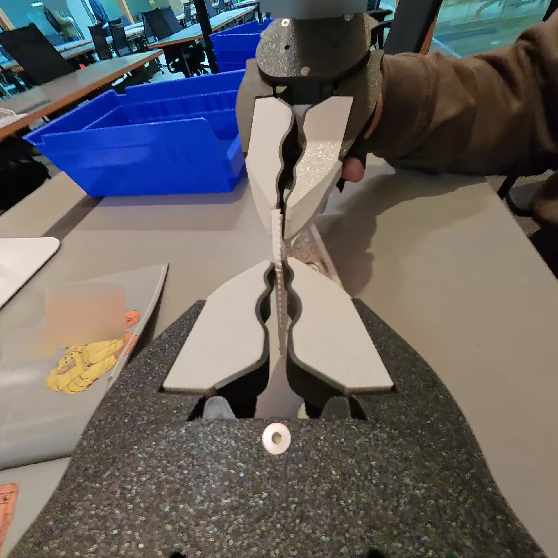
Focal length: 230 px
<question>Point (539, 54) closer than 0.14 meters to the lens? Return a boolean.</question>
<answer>False</answer>
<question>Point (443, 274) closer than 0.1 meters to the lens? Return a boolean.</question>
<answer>False</answer>
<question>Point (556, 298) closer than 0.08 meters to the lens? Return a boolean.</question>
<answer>False</answer>
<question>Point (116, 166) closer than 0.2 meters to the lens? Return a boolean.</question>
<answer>False</answer>
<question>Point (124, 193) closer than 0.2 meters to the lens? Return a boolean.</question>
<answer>False</answer>
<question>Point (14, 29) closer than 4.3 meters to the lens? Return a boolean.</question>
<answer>True</answer>
